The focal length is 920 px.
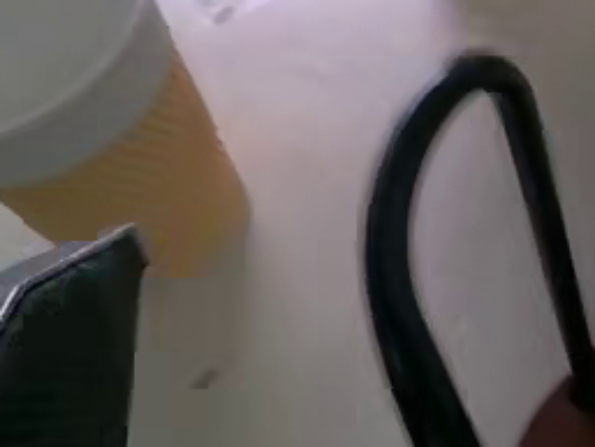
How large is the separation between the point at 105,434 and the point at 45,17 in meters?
0.20

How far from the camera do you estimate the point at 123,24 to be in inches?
9.77

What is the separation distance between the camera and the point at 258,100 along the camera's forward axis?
1.007 feet

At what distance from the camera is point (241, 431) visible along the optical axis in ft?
0.76

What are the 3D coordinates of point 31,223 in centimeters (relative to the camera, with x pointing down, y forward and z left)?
(0.0, 25.3, 7.1)

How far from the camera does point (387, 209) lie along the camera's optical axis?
92mm

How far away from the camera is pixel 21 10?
261 millimetres

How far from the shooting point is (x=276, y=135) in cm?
29.5

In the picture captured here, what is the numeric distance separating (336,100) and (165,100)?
7.2 centimetres

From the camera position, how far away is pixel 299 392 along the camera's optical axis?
0.23 meters

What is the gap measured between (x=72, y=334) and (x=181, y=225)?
181mm

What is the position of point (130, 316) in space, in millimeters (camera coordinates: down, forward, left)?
(9, 96, 17)

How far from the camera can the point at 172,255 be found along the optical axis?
0.880ft

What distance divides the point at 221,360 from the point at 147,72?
3.06 inches

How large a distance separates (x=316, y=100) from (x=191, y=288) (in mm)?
76

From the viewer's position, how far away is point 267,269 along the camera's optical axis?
0.26m

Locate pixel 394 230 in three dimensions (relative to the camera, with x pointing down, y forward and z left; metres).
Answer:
(0.001, 0.090, -0.010)
